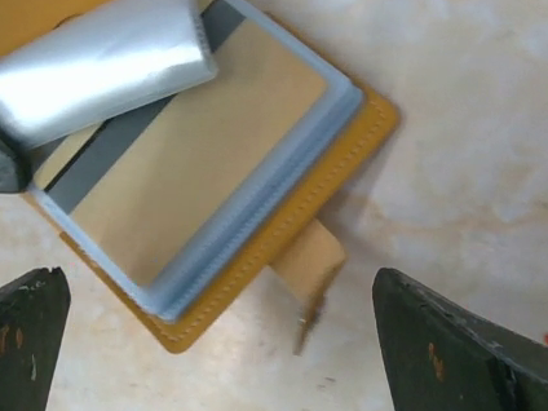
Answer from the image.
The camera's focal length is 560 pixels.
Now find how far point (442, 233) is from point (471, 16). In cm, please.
Looks like 6.5 cm.
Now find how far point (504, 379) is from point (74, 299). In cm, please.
Looks like 20.4 cm.
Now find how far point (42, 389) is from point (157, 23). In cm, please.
Looks like 10.3 cm.
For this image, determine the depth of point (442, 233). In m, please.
The camera is 0.170 m from point (442, 233).
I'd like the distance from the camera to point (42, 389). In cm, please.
Looks like 12.6 cm.
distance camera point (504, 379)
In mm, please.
That's 83 mm.
